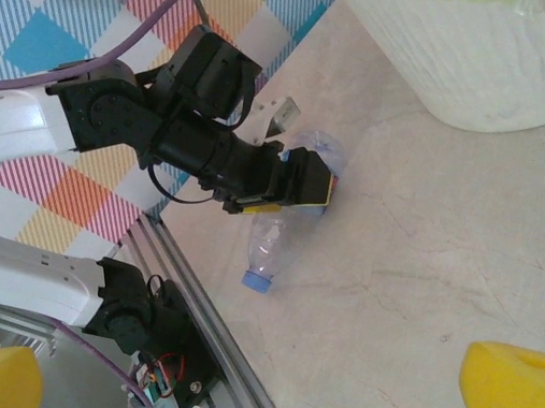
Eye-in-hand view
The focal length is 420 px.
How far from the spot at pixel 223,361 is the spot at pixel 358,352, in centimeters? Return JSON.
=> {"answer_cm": 17.2}
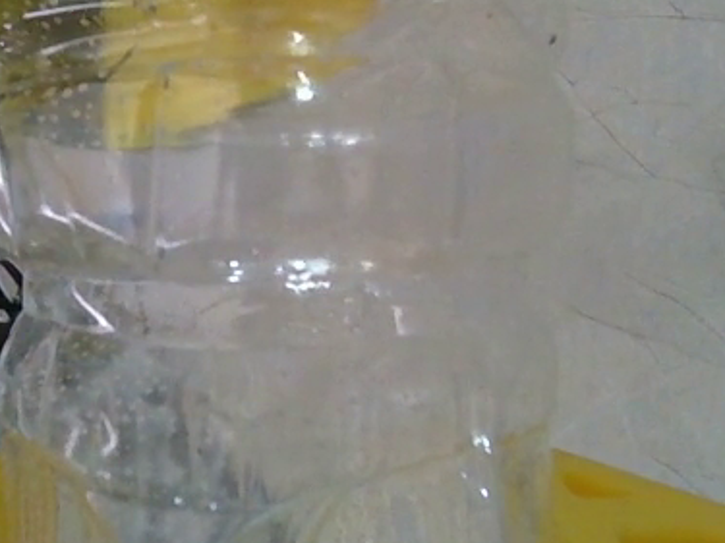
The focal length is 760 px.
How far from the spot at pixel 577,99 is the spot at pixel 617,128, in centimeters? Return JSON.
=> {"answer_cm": 1.9}
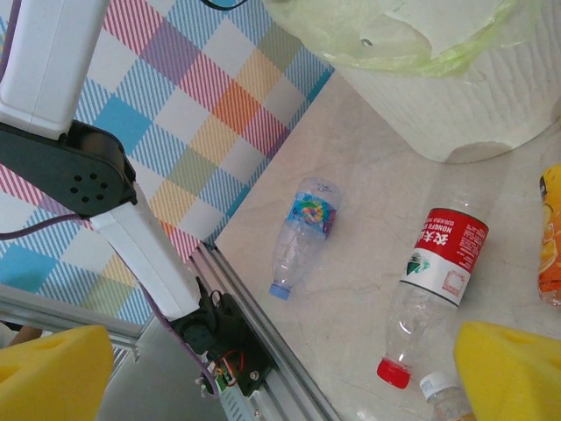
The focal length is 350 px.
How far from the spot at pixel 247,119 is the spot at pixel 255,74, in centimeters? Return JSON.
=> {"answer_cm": 10.1}
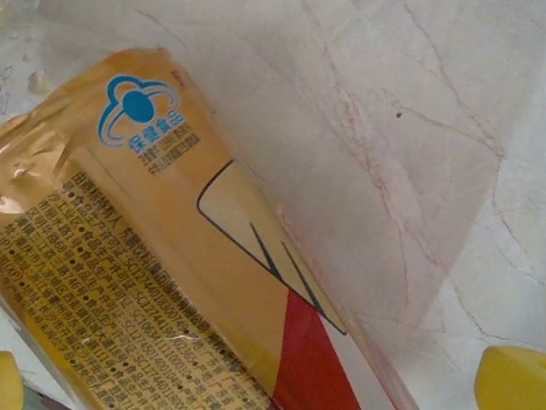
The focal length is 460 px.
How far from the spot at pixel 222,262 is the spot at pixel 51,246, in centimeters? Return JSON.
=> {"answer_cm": 3.1}
